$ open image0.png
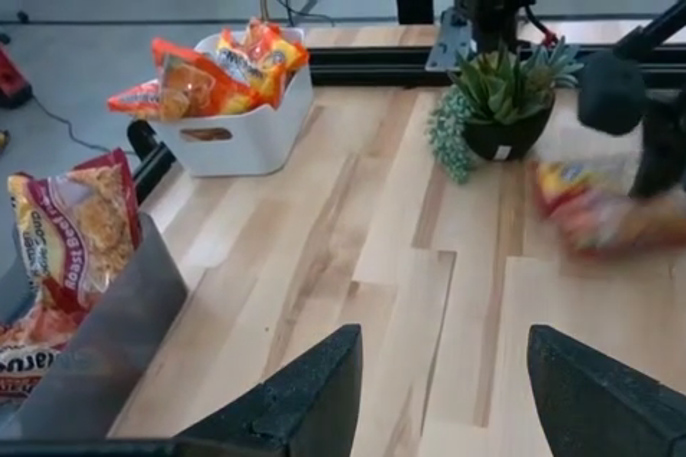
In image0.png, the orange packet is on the left.
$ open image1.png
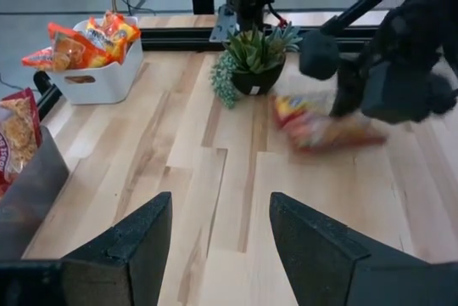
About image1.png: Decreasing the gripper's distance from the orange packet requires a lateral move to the left.
